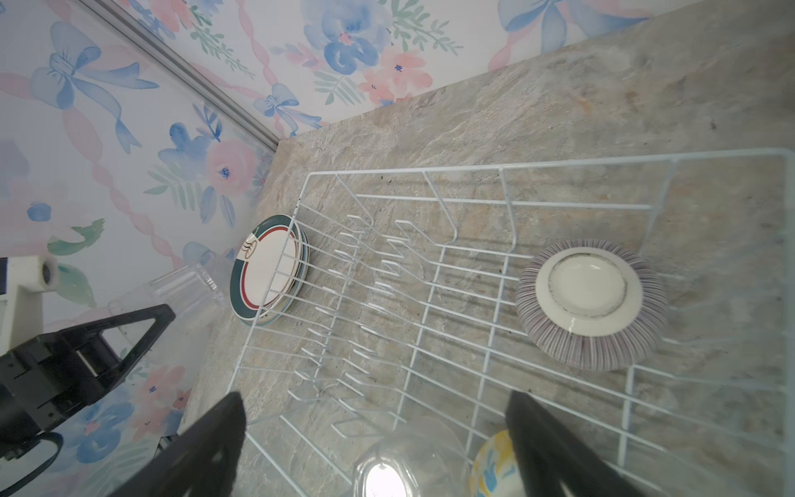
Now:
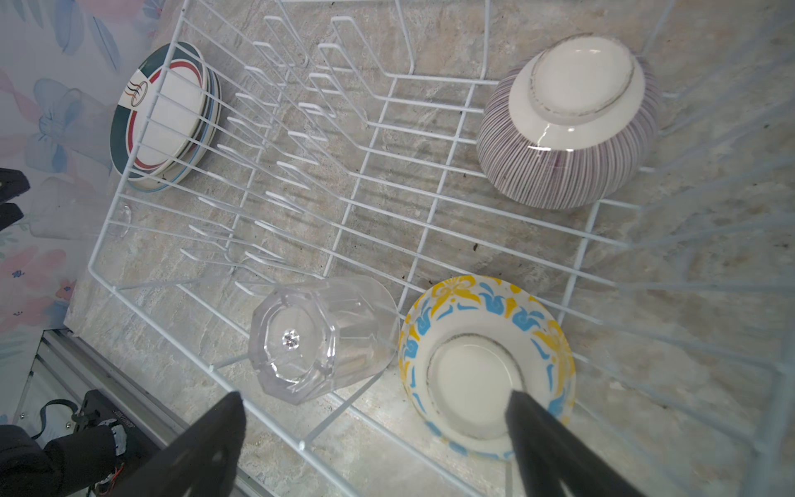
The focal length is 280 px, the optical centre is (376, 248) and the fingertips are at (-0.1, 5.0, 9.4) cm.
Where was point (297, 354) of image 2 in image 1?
out of view
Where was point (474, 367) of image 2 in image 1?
out of view
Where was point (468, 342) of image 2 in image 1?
out of view
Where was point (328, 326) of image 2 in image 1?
[413, 484]
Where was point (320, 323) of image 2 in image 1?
[406, 480]
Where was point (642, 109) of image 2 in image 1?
[645, 307]
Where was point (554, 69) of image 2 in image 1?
[566, 278]
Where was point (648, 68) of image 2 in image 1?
[643, 272]
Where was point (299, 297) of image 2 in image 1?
[389, 456]
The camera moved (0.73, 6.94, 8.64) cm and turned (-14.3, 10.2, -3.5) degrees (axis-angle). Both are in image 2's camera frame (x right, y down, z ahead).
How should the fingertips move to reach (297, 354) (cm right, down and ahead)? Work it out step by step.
Same point in image 1: out of view, so can't triangulate
Depth ≈ 17.0 cm
Right of the camera ≈ -4.8 cm
Down from the camera ≈ 6.0 cm
From the fingertips = (right, down, depth) - fingertips = (-4.8, 6.0, 17.0) - (-0.1, 5.0, 9.4) = (-4.7, 1.0, 7.6) cm
Between the fingers? no
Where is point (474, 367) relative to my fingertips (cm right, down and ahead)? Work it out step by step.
Same point in image 1: out of view, so can't triangulate
Depth ≈ 15.9 cm
Right of the camera ≈ 5.6 cm
Down from the camera ≈ 6.4 cm
From the fingertips = (right, down, depth) - fingertips = (5.6, 6.4, 15.9) - (-0.1, 5.0, 9.4) = (5.7, 1.4, 6.5) cm
Between the fingers? no
